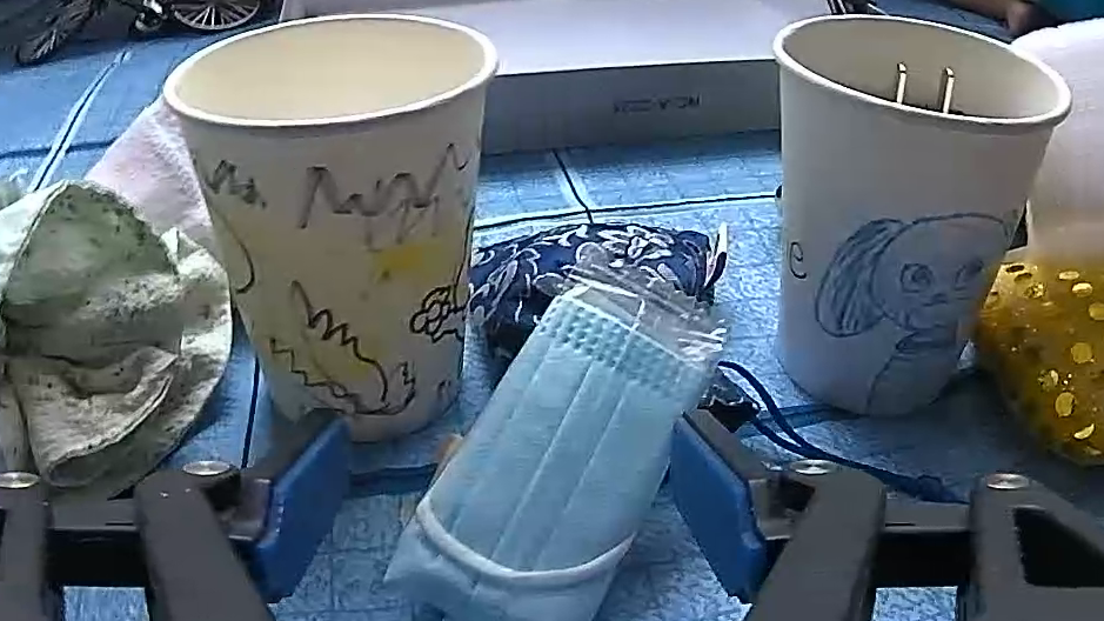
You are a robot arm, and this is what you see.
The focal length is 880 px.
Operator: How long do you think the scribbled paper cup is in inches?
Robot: 4.2 in
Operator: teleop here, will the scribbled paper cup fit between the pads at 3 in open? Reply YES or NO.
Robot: YES
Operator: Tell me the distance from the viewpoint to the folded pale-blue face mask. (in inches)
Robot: 6.8 in
